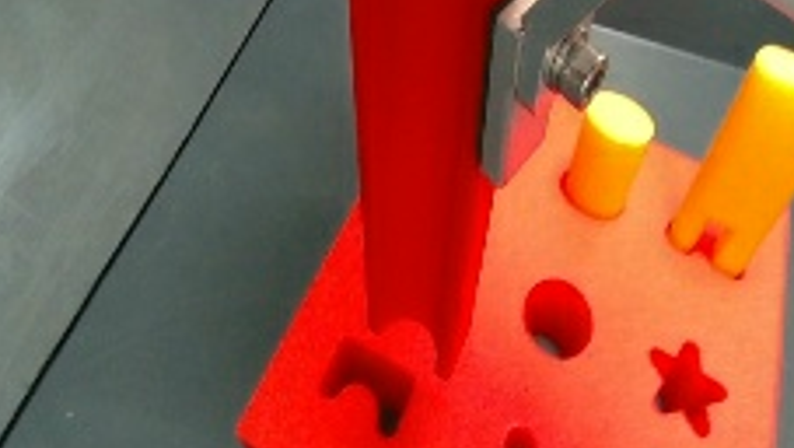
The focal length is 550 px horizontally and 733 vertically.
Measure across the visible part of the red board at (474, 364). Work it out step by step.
Physical span ~ 25.0 cm
Edge pixels: (278, 352), (778, 384)
Span in the image = sqrt((778 - 278)**2 + (384 - 352)**2) = 501 px
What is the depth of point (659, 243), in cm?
30.8
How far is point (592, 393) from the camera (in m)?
0.27
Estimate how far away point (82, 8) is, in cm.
36.0
